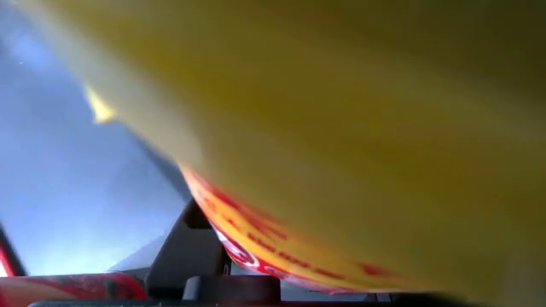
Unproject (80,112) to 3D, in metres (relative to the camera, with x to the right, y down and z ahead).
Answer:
(-0.197, -0.042, 0.288)

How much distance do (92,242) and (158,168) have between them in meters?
0.079

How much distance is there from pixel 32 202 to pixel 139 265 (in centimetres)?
11.9

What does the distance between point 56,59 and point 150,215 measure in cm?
23.4

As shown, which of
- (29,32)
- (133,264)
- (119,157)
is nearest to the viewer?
(133,264)

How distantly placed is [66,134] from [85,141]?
0.081 ft

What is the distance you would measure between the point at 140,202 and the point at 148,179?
2.2 centimetres

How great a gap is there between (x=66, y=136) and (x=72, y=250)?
115mm

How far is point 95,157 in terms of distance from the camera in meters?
0.264

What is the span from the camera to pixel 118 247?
0.229 meters

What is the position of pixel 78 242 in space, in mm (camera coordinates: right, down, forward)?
(-161, 75, 232)

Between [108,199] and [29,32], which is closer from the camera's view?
[108,199]

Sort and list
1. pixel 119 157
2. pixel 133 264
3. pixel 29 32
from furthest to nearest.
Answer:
pixel 29 32
pixel 119 157
pixel 133 264

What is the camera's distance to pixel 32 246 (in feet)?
0.760

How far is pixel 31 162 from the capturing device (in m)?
0.265

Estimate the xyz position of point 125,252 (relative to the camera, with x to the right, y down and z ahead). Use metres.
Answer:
(-0.118, 0.081, 0.227)

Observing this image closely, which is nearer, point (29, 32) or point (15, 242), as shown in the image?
point (15, 242)

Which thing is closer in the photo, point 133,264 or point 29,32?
point 133,264

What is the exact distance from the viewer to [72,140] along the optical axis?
274mm

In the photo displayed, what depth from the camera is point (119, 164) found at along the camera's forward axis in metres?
0.260

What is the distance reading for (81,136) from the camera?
0.275m

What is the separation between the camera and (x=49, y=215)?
24.2 cm

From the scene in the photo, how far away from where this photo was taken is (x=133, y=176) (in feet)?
0.835
